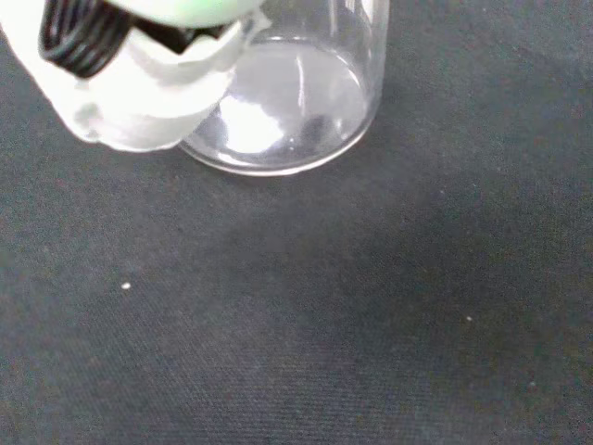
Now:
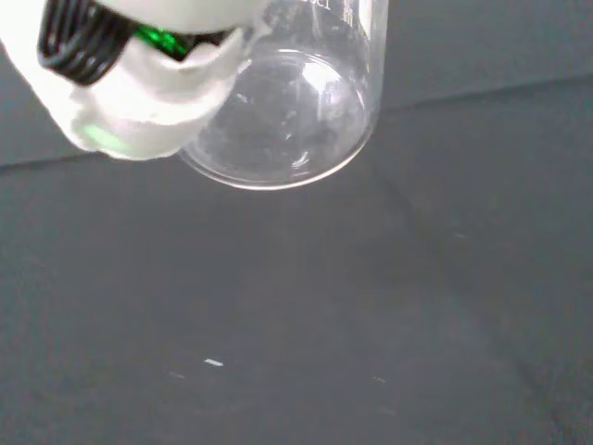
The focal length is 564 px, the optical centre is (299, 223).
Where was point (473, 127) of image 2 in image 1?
out of view
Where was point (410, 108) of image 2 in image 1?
out of view
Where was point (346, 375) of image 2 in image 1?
out of view
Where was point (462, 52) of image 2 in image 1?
out of view
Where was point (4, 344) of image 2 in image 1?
out of view
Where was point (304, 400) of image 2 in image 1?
out of view
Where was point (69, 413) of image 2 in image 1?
out of view
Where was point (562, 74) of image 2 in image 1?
out of view
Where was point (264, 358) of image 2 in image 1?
out of view
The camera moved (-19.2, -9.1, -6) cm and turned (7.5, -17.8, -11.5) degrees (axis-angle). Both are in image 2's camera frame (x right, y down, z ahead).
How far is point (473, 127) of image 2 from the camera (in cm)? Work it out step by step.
In image 1: out of view, so can't triangulate
Depth ≈ 42.5 cm
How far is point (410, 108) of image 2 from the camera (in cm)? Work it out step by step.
In image 1: out of view, so can't triangulate
Depth ≈ 44.9 cm
